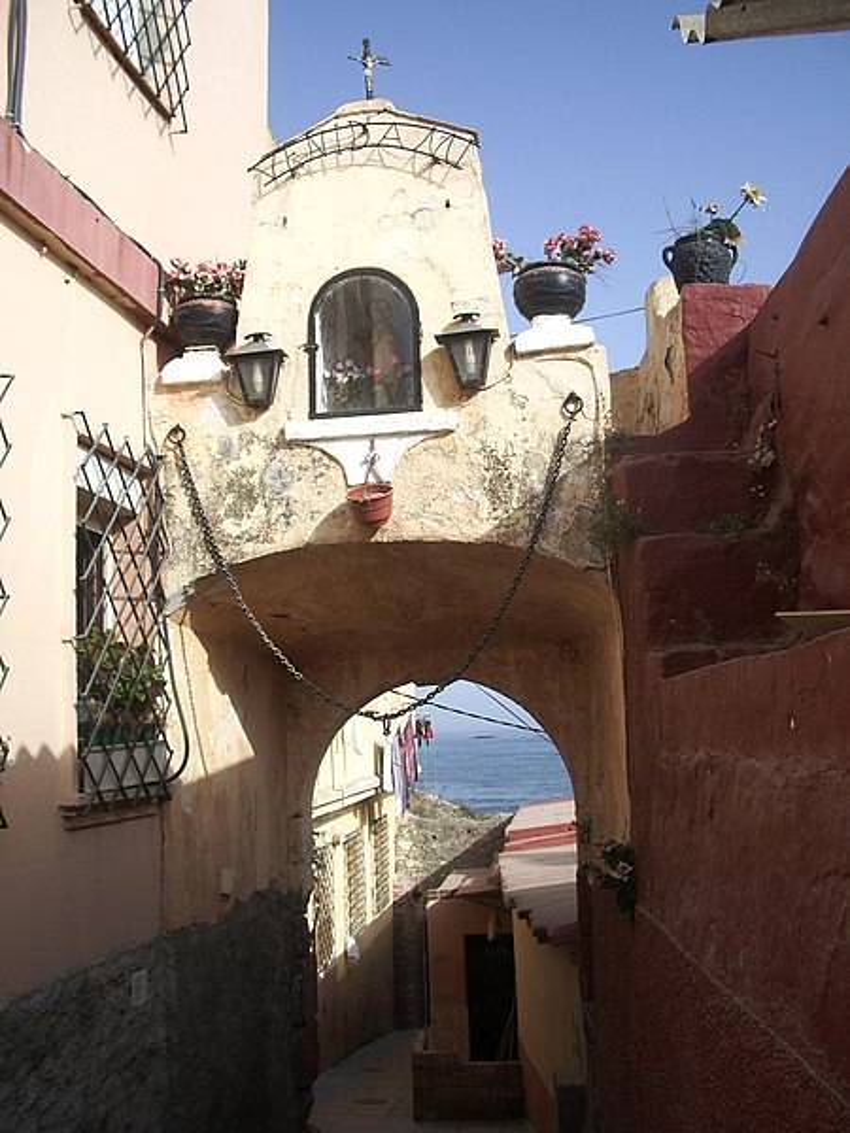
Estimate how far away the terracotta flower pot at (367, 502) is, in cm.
697.3
